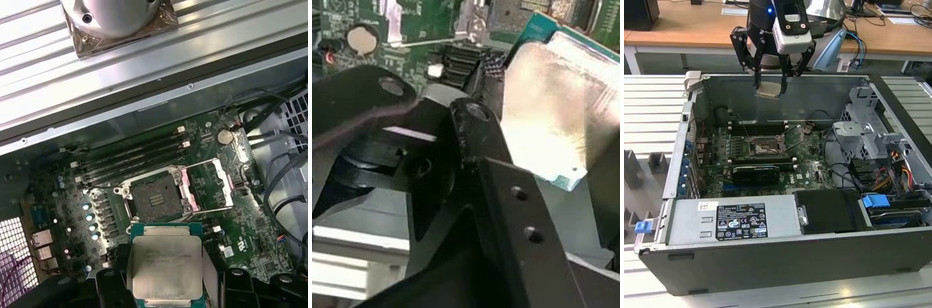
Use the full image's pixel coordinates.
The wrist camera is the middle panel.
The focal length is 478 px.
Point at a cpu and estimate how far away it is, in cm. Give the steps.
Position in the image: (569, 117)
Edge pixels: (504, 73), (613, 135)
Span in the image = sqrt((613 - 504)**2 + (135 - 73)**2) = 125 px
Actual span ~ 3.8 cm
Distance = focal length * actual span / span in the image = 478 * 3.8 / 125 = 14.5 cm
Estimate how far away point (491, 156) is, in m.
0.097
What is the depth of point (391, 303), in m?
0.066
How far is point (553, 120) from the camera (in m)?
0.144
